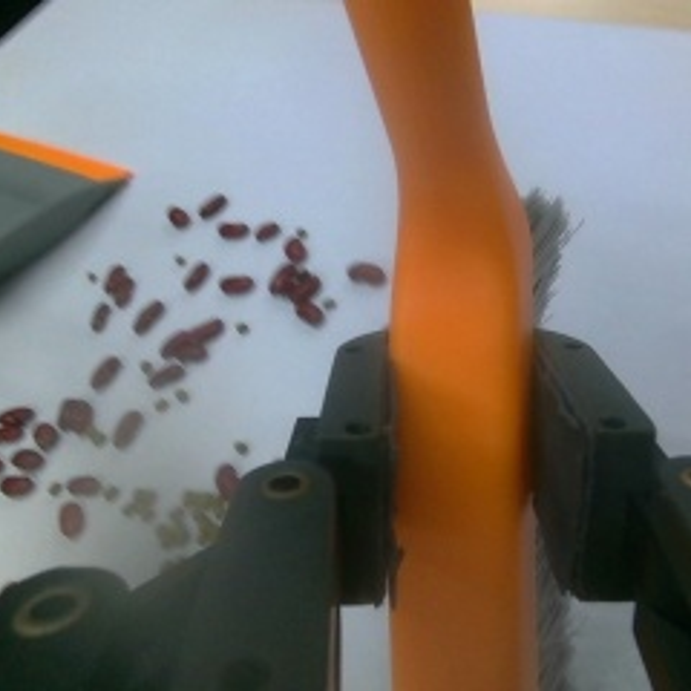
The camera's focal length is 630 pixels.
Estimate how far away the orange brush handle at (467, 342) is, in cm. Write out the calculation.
Physical size: about 2.0 cm
Edge pixels: (390, 348), (528, 338)
Size in the image = sqrt((528 - 390)^2 + (348 - 338)^2) = 138 px
Depth = focal length * physical size / size in the image = 630 * 2.0 / 138 = 9.1 cm
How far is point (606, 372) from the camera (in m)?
0.088
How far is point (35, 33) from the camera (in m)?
0.500
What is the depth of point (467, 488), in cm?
8.6
